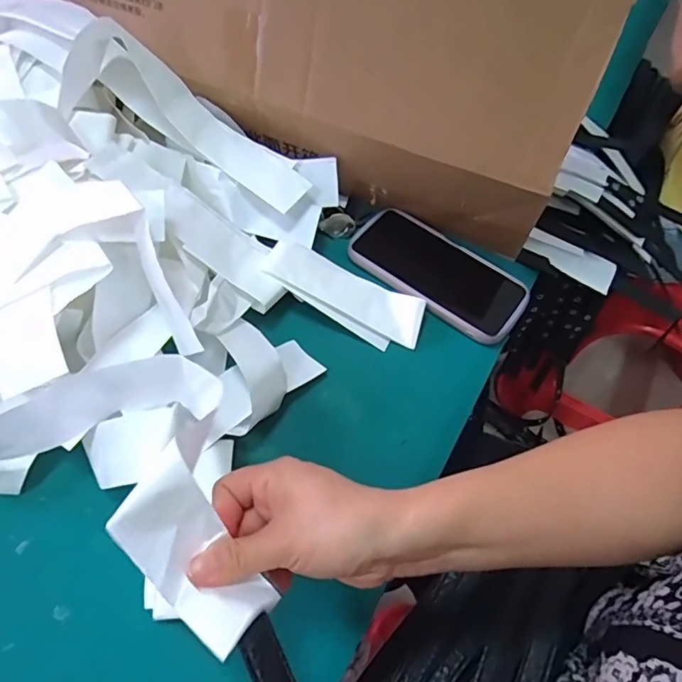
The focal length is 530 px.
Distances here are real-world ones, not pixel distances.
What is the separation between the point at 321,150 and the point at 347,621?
40.5 cm

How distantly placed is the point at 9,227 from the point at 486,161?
375 mm

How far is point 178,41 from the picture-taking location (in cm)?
49.0

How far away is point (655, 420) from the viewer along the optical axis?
0.319 meters

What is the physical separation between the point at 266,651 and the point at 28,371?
225mm

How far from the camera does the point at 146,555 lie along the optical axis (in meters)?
0.260

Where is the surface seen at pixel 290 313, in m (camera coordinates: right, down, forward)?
(-0.045, -0.024, 0.471)

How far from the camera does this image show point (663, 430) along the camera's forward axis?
1.029 ft

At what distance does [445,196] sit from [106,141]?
30.6 cm

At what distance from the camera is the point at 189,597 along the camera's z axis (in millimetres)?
265

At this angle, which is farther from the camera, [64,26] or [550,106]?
[64,26]

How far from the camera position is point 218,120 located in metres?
0.512

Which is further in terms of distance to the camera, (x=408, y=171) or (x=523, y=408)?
(x=523, y=408)

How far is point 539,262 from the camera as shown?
21.23 inches

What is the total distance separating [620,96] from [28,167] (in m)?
0.890

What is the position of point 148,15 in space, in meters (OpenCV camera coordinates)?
(-0.177, -0.300, 0.485)

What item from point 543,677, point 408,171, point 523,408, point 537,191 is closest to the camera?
point 543,677

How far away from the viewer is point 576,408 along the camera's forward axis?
44.23 inches

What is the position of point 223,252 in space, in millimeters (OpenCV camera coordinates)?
(-100, -75, 449)

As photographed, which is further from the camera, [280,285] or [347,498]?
[280,285]

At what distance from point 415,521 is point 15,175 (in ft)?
1.296

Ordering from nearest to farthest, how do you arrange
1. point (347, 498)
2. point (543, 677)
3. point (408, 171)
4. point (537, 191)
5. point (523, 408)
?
point (347, 498) → point (543, 677) → point (537, 191) → point (408, 171) → point (523, 408)

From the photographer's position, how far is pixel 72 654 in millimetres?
329
